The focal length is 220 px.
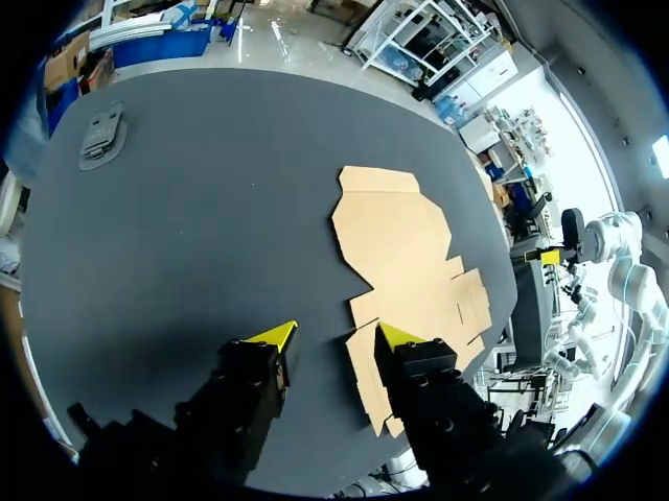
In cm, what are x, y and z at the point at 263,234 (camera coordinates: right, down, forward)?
(-7.8, -1.2, 22.8)

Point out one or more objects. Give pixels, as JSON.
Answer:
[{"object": "grey stand", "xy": [102, 137]}]

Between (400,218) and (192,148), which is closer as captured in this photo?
(192,148)

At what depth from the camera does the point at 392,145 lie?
1.340 ft

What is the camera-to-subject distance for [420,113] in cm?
251.9

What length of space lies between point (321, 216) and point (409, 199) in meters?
0.184

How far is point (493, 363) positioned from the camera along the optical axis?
4.038ft

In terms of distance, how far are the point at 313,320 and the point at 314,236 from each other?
0.097 meters

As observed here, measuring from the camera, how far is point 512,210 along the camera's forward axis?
2.978 metres

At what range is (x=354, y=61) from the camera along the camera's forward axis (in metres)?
2.217

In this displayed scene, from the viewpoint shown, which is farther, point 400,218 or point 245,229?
point 400,218

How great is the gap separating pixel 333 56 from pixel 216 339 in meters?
3.042

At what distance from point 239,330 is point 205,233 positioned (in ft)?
0.336

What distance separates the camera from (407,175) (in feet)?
1.277

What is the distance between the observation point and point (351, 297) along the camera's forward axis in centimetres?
25.7

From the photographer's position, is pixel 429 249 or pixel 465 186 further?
pixel 465 186

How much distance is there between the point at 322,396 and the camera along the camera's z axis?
20.0 cm

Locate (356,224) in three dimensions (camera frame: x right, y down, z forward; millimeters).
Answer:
(27, -27, 291)
